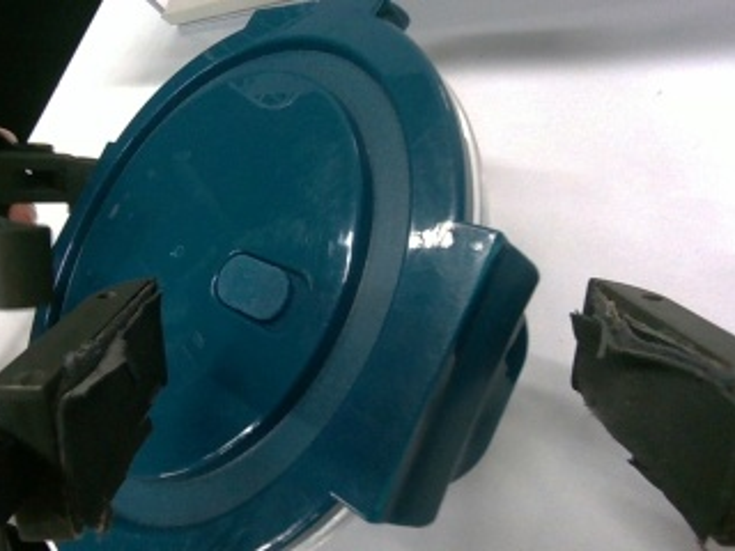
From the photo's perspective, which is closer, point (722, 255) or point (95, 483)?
point (95, 483)

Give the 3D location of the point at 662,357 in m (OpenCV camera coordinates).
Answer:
(0.043, 0.012, 0.076)

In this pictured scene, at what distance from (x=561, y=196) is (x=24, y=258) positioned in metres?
0.147

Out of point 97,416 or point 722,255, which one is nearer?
point 97,416

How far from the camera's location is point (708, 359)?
71 mm

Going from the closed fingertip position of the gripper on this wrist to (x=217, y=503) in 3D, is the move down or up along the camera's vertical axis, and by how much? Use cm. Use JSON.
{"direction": "down", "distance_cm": 3.5}

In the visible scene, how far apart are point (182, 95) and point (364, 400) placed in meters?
0.115

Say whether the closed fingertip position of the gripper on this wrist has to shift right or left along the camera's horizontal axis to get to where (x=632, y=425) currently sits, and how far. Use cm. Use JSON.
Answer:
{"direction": "right", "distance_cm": 4.3}

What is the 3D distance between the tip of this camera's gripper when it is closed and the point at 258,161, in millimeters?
44

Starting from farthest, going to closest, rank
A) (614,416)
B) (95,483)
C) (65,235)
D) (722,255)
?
(65,235), (722,255), (614,416), (95,483)

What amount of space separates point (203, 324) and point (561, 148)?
0.117m

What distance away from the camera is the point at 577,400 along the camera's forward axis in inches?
5.18

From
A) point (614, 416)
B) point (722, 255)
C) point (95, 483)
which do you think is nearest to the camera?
point (95, 483)

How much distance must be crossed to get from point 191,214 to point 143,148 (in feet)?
0.140

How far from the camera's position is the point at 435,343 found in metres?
0.080

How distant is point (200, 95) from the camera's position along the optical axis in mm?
141

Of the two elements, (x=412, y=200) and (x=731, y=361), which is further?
(x=412, y=200)

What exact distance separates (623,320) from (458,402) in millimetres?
30

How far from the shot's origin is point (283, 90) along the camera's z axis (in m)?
0.121

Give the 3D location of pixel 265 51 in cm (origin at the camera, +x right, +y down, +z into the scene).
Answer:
(-2.8, -6.1, 13.4)

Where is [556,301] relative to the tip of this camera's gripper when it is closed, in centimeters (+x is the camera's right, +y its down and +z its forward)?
(5.3, -0.1, 2.9)

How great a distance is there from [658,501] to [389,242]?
0.087 meters

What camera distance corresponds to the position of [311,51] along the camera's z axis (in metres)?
0.123

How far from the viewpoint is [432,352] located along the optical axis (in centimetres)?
7.9

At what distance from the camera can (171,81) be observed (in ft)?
0.502

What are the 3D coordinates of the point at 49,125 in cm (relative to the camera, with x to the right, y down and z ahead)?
(-26.1, -12.4, 38.6)

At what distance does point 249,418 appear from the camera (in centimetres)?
9.2
